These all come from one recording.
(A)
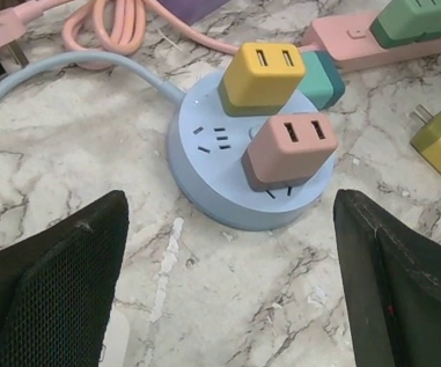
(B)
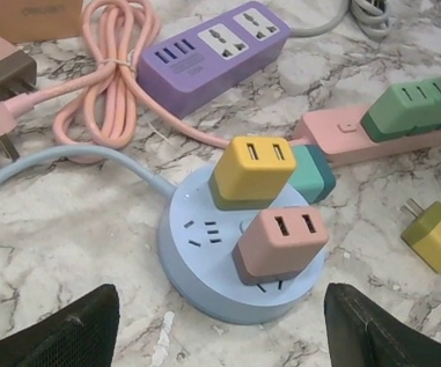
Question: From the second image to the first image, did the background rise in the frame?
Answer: yes

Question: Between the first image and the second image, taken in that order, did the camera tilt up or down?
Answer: up

